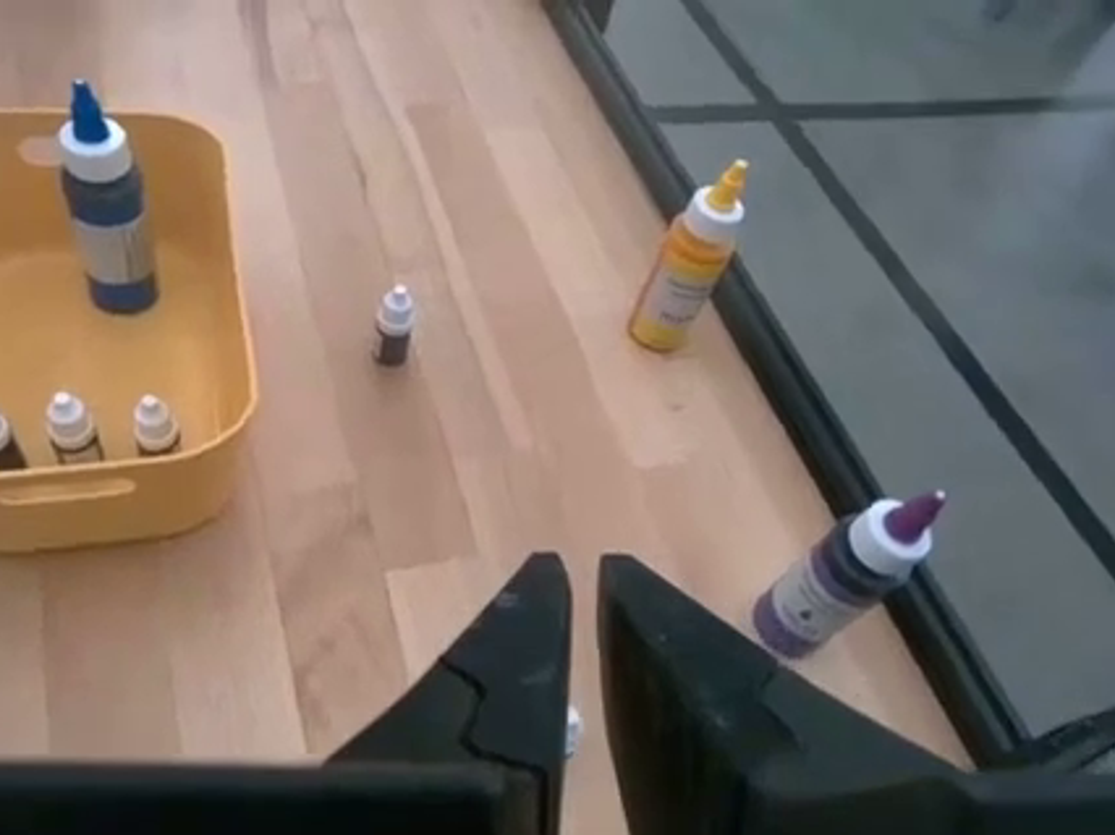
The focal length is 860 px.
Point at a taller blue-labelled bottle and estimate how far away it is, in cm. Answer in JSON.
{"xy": [103, 181], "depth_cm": 37.1}
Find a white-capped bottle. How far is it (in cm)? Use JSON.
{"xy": [71, 433], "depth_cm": 35.2}
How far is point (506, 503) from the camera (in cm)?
41.6
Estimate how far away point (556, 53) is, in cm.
65.7
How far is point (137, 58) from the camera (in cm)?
55.7
